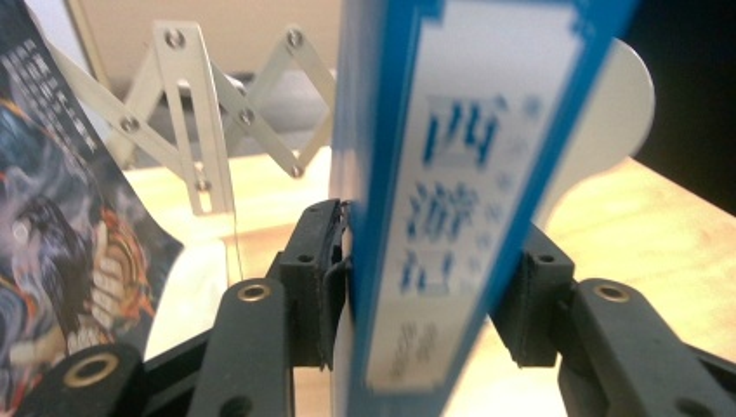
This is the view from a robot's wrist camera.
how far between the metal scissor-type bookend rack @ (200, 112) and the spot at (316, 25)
Approximately 128.6 centimeters.
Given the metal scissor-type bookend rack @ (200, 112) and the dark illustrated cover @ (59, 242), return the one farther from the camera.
The metal scissor-type bookend rack lies farther out.
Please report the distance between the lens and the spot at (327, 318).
Its depth is about 7.6 centimeters.
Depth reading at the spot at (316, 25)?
Around 136.5 centimeters.
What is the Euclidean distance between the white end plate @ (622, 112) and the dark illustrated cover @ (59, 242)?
Just about 28.5 centimeters.
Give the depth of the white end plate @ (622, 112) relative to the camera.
The camera is 20.2 centimeters from the white end plate @ (622, 112).
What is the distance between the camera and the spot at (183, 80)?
22.1 centimeters, roughly.
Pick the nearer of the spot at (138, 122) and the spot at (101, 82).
The spot at (138, 122) is closer.
